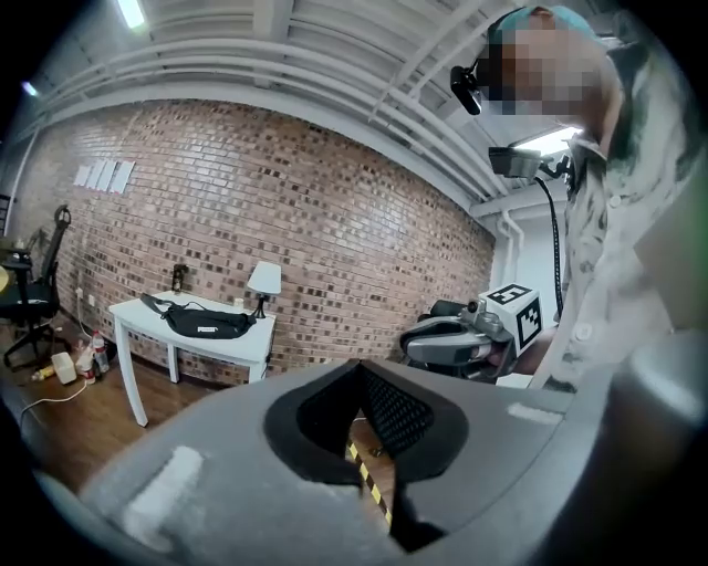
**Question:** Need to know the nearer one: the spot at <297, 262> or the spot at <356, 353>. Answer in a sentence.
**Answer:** The spot at <297, 262> is closer.

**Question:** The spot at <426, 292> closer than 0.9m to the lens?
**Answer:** no

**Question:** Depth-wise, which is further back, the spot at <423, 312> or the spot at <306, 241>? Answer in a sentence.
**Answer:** My answer is the spot at <423, 312>.

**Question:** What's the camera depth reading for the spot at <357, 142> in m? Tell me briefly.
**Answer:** Looks like 1.28m.

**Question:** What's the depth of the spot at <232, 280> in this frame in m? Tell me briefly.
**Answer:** 1.02m.

